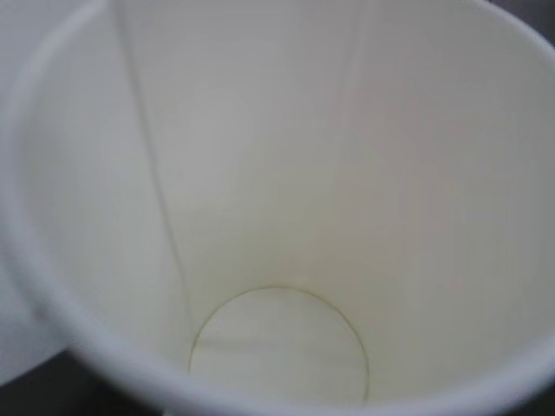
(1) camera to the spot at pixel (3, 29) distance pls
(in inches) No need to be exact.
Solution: 13 in
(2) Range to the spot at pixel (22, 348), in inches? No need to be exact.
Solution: 7 in
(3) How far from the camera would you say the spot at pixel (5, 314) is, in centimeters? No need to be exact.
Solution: 20 cm
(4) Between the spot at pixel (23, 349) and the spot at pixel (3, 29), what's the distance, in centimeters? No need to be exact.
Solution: 28 cm
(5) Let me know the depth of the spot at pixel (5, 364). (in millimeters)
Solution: 180 mm
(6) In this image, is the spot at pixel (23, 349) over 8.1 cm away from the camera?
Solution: yes
